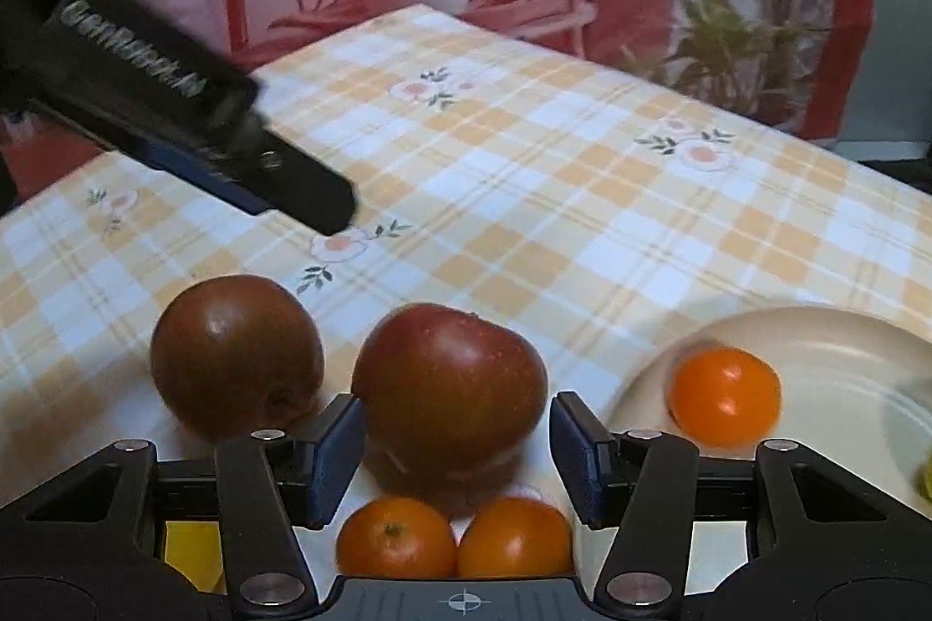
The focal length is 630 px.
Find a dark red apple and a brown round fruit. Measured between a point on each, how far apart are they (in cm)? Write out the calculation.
Dark red apple: pixel (450, 386), depth ≈ 18.6 cm
Brown round fruit: pixel (236, 353), depth ≈ 20.0 cm
Offset across the image ≈ 7.3 cm
Depth offset = 20.0 − 18.6 = 1.4 cm
Total distance = √(offset across the image² + depth offset²) = √(7.3² + 1.4²) = 7.4 cm
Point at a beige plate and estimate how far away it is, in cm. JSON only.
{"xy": [868, 394], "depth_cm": 21.5}
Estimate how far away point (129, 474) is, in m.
0.076
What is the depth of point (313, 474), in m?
0.097
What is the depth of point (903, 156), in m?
1.211
